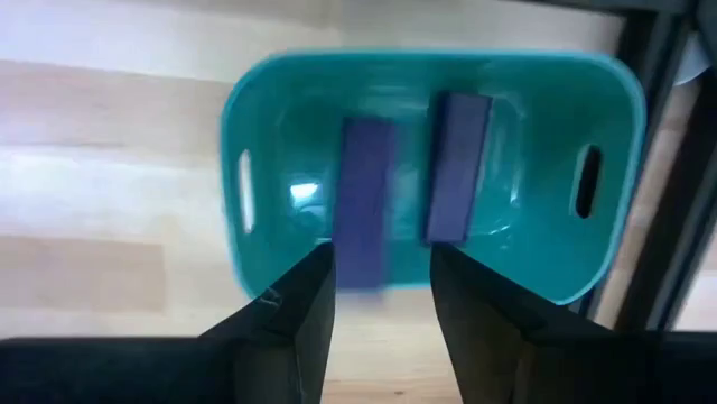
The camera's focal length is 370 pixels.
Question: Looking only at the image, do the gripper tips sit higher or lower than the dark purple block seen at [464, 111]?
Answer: Lower

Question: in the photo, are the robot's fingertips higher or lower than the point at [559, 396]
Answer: Higher

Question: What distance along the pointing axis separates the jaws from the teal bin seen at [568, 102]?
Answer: Around 71 mm

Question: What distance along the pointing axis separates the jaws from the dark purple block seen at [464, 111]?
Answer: Around 83 mm

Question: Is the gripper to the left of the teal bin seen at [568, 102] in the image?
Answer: Yes

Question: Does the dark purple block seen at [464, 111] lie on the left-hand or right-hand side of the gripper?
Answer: Right

